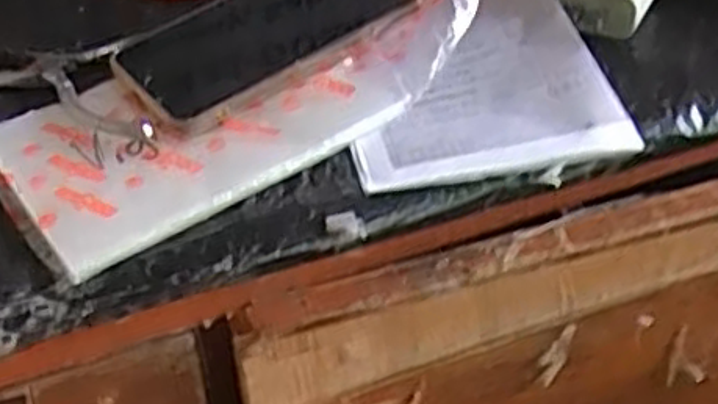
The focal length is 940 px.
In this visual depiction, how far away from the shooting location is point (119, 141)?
0.436 metres

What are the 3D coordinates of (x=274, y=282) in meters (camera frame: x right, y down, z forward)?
(-0.038, 0.035, 0.416)

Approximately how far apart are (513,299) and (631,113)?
106 millimetres

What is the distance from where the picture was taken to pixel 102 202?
0.408 m

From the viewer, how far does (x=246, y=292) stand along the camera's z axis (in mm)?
413

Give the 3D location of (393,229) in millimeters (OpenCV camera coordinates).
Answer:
(14, 11, 422)

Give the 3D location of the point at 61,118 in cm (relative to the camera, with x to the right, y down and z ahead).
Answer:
(-14.6, -4.1, 45.1)

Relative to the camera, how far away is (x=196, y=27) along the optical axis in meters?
0.482

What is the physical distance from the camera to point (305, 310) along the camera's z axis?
41.7 centimetres

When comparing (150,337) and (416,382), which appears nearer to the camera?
(150,337)

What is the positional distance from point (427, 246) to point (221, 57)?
13.7 cm

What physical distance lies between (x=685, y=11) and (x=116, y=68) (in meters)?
0.312

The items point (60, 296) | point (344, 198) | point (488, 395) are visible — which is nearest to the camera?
point (60, 296)

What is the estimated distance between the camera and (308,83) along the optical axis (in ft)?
1.524

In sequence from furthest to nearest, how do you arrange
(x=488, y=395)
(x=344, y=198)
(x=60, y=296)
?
(x=488, y=395)
(x=344, y=198)
(x=60, y=296)

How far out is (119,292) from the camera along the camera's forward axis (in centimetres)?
38.2

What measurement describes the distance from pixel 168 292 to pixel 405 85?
0.524 feet

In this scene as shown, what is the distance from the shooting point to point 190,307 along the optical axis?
15.82 inches

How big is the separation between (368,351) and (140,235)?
0.113 metres

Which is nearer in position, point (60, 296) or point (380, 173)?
point (60, 296)

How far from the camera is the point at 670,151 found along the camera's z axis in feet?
1.546

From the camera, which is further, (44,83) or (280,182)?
(44,83)

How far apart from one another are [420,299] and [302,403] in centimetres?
7.1
